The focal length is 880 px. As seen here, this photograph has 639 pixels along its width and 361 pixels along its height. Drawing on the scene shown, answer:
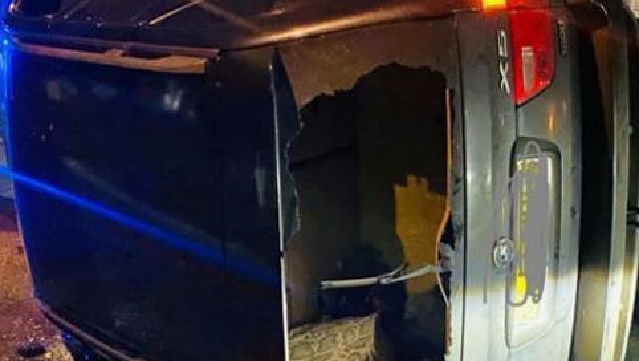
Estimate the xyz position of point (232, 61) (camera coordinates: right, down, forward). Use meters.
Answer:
(-0.27, -0.36, 2.72)

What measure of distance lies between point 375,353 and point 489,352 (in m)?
0.90

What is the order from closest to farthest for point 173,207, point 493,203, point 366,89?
point 493,203 < point 173,207 < point 366,89

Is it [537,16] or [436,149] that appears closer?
[537,16]

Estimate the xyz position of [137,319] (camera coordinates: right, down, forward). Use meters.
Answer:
(-0.73, 0.56, 3.55)

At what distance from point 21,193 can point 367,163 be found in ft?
5.23

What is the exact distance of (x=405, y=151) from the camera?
3.59m

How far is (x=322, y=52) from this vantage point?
8.74 feet

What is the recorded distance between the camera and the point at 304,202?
367cm

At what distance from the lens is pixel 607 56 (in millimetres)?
2770

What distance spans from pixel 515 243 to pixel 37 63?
2.12 m

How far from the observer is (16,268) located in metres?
6.10

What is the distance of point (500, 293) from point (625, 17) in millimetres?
1048

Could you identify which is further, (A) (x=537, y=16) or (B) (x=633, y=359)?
(B) (x=633, y=359)

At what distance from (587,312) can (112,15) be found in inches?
80.4

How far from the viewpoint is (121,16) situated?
10.8 ft

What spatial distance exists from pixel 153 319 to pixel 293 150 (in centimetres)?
87

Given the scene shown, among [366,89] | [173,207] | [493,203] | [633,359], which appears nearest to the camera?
[493,203]

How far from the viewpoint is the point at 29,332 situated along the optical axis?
4.99 meters

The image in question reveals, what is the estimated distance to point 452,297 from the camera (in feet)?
8.55

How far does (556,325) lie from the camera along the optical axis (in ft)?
9.29

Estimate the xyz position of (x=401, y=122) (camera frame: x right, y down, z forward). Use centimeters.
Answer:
(33, -23, 355)

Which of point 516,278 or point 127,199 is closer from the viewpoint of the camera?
point 516,278
